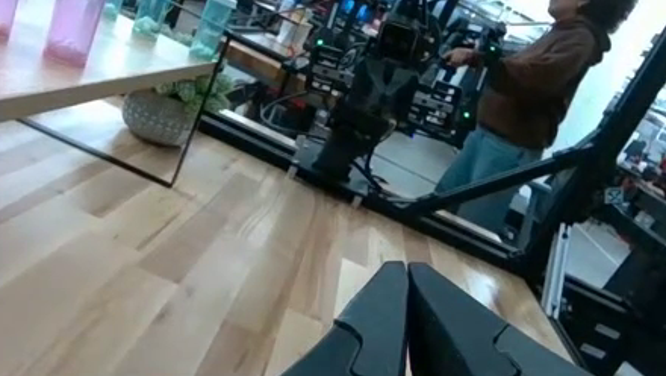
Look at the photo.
I need the actual distance from the spot at pixel column 197, row 341 to the spot at pixel column 123, row 340, not the on-screen one. Use a full sentence.
Answer:
The spot at pixel column 197, row 341 and the spot at pixel column 123, row 340 sit about 4.8 cm from each other.
Find the distance between the spot at pixel column 268, row 370 and the camera. Use a full sentence.
Answer:
The spot at pixel column 268, row 370 lies at roughly 35.0 cm from the camera.
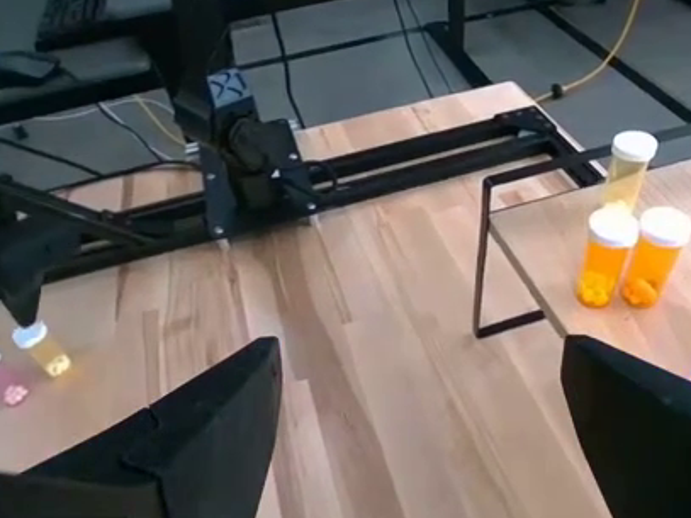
I need the actual distance from the spot at pixel column 601, row 478 to the spot at pixel column 690, row 51, not the on-screen one. Use a full sentence.
Answer:
The spot at pixel column 601, row 478 and the spot at pixel column 690, row 51 sit about 303.3 cm from each other.
Find the distance between the spot at pixel column 170, row 410 and the camera. Use a full sentence.
Answer:
The spot at pixel column 170, row 410 lies at roughly 7.4 cm from the camera.
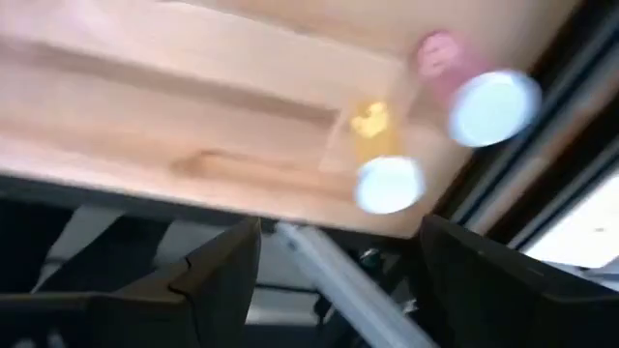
I need the actual distance from the spot at pixel column 589, row 65 to the spot at pixel column 475, row 275, not the on-screen one. Use a full sentence.
Answer:
The spot at pixel column 589, row 65 and the spot at pixel column 475, row 275 sit about 12.9 cm from each other.
Find the distance between the spot at pixel column 475, row 275 and the camera. Use a full sentence.
Answer:
The spot at pixel column 475, row 275 lies at roughly 7.6 cm from the camera.
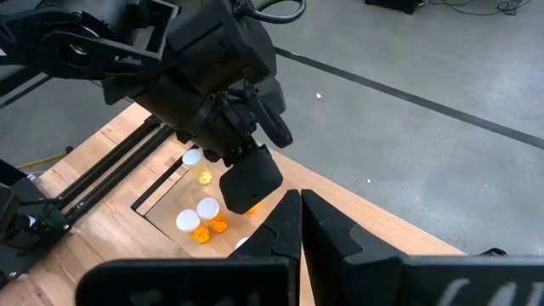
I need the actual distance from the spot at pixel column 495, row 277 to the spot at pixel column 525, row 228, not the on-screen one. Use a full sentence.
Answer:
The spot at pixel column 495, row 277 and the spot at pixel column 525, row 228 sit about 170.4 cm from each other.
Find the distance between the spot at pixel column 525, row 228 and the camera. Use a full sentence.
Answer:
The spot at pixel column 525, row 228 lies at roughly 127.2 cm from the camera.
